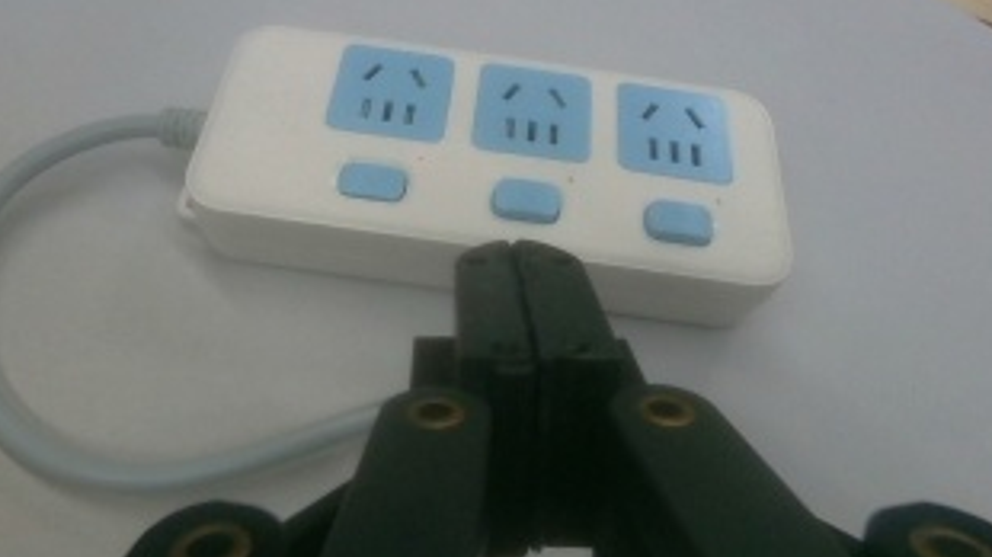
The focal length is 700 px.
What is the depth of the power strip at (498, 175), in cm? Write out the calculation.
Actual size ≈ 16.5 cm
Opposite edges: (203, 134), (786, 216)
Size in the image = √((786 − 203)² + (216 − 134)²) = 589 px
Distance = focal length × actual size / size in the image = 700 × 16.5 / 589 = 19.6 cm
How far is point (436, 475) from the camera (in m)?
0.064
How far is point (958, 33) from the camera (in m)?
0.286
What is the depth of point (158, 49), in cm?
24.6
